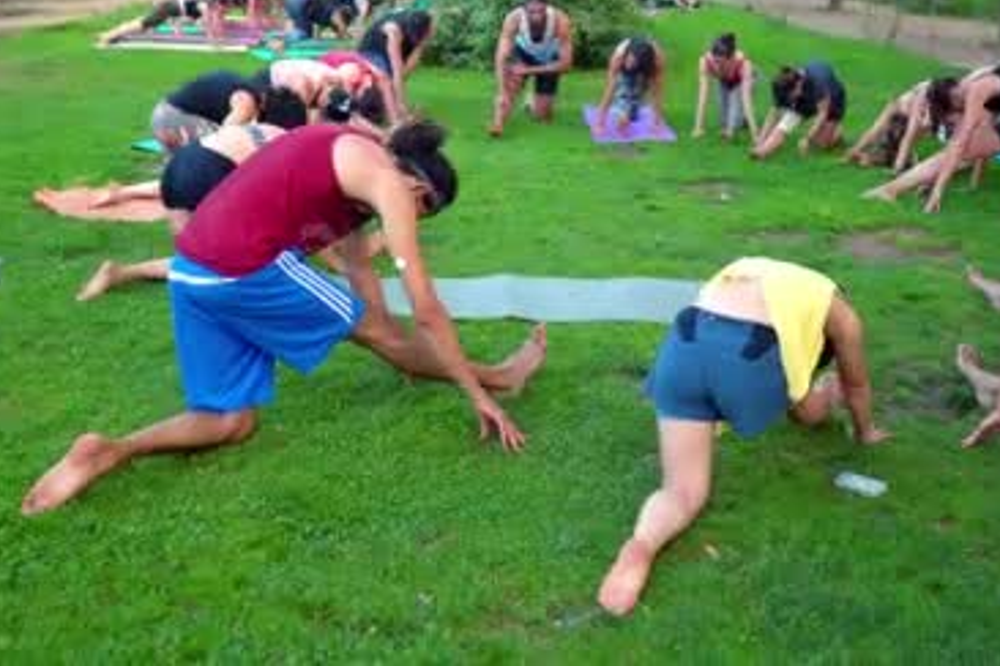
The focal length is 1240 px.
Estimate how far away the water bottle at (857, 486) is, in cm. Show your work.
Endpoints: (834, 478), (887, 491)
Actual span ≈ 18.1 cm
Span in the image = sqrt((887 - 834)^2 + (491 - 478)^2) = 55 px
Distance from the camera = focal length * actual span / span in the image = 1240 * 18.1 / 55 = 408.1 cm
